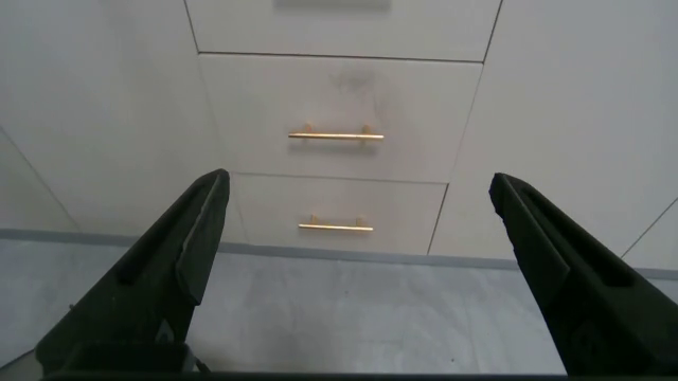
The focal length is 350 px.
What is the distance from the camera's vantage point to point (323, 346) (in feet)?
2.244

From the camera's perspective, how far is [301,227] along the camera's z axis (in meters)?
0.655

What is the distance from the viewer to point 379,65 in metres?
0.454

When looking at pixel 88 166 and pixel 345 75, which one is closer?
pixel 345 75

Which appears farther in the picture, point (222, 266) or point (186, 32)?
point (222, 266)

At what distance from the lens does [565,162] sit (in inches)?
21.00

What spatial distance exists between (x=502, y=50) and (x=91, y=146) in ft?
2.194

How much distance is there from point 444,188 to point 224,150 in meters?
0.375

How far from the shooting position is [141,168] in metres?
0.630

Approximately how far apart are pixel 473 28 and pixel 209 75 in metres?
0.351

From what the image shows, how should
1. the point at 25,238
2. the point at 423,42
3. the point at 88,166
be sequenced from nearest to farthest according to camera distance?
1. the point at 423,42
2. the point at 88,166
3. the point at 25,238

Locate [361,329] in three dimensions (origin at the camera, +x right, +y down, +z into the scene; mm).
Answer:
(48, 284, 705)

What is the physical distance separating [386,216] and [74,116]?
21.70 inches

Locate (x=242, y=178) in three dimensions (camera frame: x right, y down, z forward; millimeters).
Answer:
(-169, -21, 614)

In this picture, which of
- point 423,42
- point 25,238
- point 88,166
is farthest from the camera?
point 25,238

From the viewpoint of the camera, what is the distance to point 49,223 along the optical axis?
2.580 ft

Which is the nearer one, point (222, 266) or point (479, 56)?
point (479, 56)

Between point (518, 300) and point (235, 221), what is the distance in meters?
0.620

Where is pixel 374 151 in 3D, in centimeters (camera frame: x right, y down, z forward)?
(5.8, -6.0, 54.9)

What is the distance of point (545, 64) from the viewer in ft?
1.428

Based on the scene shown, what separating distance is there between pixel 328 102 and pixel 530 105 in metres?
0.277

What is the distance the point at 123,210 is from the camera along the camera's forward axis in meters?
0.723

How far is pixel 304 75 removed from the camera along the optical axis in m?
0.473
